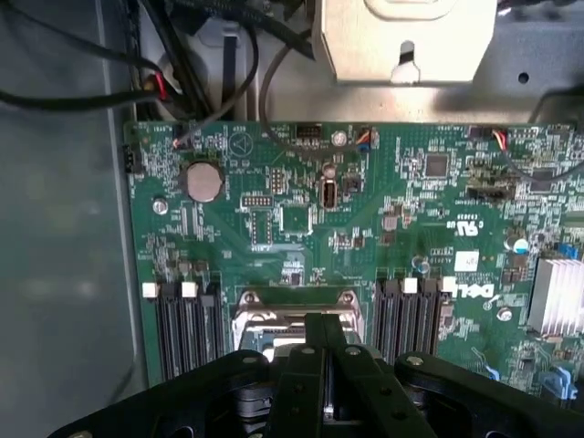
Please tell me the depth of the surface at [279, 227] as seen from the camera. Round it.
19 centimeters
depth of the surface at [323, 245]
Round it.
20 centimeters
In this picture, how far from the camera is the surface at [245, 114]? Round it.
19 centimeters
